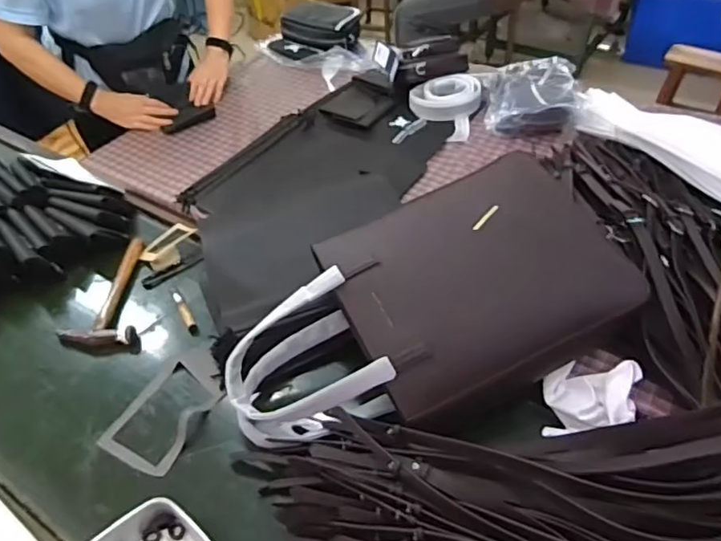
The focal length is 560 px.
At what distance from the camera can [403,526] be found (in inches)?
25.33

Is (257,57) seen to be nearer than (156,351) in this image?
No

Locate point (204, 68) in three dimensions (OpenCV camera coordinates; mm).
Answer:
(-377, -486, 1357)

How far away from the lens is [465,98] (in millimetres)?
1236

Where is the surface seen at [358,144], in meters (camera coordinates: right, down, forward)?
(-0.003, -0.256, 1.142)

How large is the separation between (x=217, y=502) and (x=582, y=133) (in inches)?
37.81

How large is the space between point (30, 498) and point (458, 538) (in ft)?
1.809

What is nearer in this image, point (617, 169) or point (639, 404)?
point (639, 404)

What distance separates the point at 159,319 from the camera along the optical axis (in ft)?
3.074

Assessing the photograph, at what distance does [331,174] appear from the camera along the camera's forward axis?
1081mm

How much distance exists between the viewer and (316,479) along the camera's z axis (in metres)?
0.692

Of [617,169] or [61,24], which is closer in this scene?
[617,169]

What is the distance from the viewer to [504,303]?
30.81 inches

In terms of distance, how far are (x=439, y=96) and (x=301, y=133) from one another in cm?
31.9

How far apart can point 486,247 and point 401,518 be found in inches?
14.61

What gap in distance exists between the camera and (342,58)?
140.4cm

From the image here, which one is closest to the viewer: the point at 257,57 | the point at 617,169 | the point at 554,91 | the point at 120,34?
the point at 617,169

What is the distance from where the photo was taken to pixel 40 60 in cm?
120.8

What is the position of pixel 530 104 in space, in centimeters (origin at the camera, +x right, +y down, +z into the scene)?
(34.0, -33.1, 112.5)

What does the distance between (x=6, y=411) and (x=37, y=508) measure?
0.187 meters

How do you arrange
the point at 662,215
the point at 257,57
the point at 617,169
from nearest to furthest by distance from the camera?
the point at 662,215 → the point at 617,169 → the point at 257,57

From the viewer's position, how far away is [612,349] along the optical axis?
0.780 m

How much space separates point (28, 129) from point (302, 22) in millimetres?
1571
